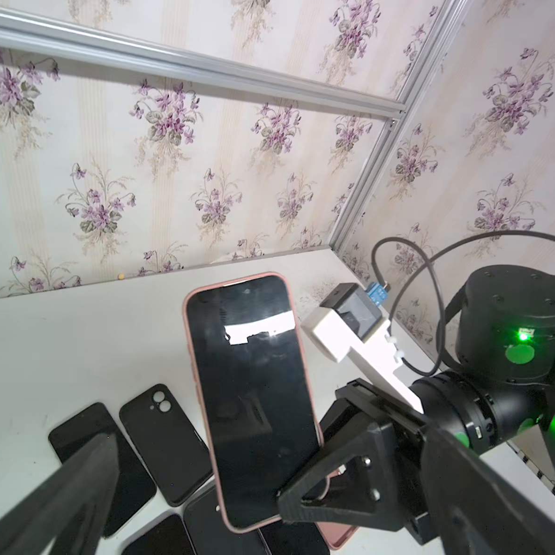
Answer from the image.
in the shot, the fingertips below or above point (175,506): Above.
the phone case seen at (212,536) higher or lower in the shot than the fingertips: Lower.
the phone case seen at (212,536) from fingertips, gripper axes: 7.5 cm to the left, 35.8 cm down and 14.4 cm forward.
